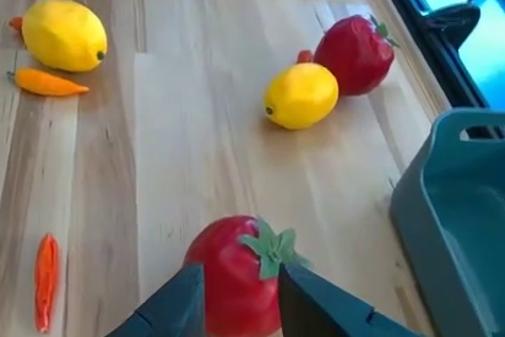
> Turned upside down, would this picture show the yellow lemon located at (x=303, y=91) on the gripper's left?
Yes
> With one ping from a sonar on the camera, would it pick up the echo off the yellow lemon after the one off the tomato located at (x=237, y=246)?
Yes
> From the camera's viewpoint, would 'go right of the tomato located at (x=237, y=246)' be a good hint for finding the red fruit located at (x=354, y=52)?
Yes
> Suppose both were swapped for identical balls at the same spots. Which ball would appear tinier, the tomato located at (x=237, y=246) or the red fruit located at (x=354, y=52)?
The red fruit
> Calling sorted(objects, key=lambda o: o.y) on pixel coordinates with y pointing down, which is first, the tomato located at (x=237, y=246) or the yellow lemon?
The yellow lemon
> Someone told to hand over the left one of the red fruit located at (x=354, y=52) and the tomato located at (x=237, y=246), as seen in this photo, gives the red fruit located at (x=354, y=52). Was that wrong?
Yes
